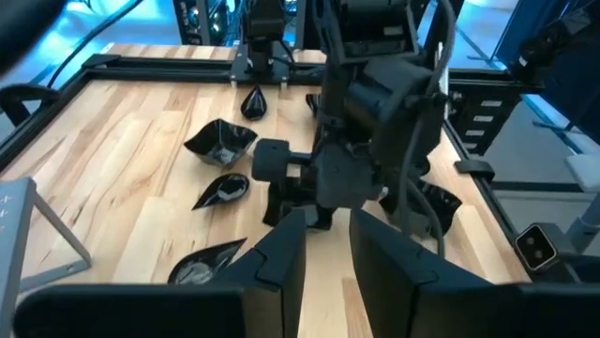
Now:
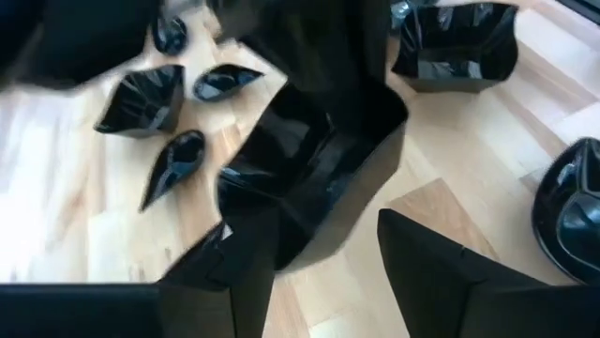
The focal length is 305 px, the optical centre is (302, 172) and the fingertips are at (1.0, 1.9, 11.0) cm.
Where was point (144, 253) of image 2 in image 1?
[177, 236]
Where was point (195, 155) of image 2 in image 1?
[238, 192]
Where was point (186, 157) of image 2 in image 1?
[229, 190]
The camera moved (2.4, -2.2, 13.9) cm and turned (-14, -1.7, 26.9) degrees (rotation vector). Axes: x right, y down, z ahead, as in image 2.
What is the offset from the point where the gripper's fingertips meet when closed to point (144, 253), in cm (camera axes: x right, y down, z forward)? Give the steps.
In image 1: (177, 236)
Lens distortion: small
Corrected for the turn = (177, 236) rotated by (14, 1.7, -26.9) degrees = (215, 208)
Disparity in x = 215 − 144 = 71 px
Pixels from centre = 215 − 302 = -87 px
Depth = (focal length × move right − pixels from centre × move ahead) / disparity = (305 × 2.4 − (-87) × 13.9) / 71 = (732 − (-1209.3)) / 71 = 1941.3 / 71 = 27.3 cm
Right of the camera = (x − centre x) × depth / focal length = (144 − 302) × 27.3 / 305 = -14.1 cm
Down from the camera = (y − centre y) × depth / focal length = (253 − 172) × 27.3 / 305 = 7.3 cm
Offset = (right, down, depth) − fingertips = (-14.1, 7.3, 27.3) − (1.0, 1.9, 11.0) = (-15.1, 5.4, 16.3) cm
Is that point where the fingertips would close? no
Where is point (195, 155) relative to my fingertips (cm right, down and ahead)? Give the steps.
In image 1: (238, 192)
Lens distortion: small
Corrected for the turn = (238, 192) rotated by (14, 1.7, -26.9) degrees = (246, 145)
Disparity in x = 246 − 195 = 51 px
Pixels from centre = 246 − 302 = -56 px
Depth = (focal length × move right − pixels from centre × move ahead) / disparity = (305 × 2.4 − (-56) × 13.9) / 51 = (732 − (-778.4)) / 51 = 1510.4 / 51 = 29.6 cm
Right of the camera = (x − centre x) × depth / focal length = (195 − 302) × 29.6 / 305 = -10.4 cm
Down from the camera = (y − centre y) × depth / focal length = (155 − 172) × 29.6 / 305 = -1.6 cm
Offset = (right, down, depth) − fingertips = (-10.4, -1.6, 29.6) − (1.0, 1.9, 11.0) = (-11.4, -3.5, 18.6) cm
Is that point where the fingertips would close? no
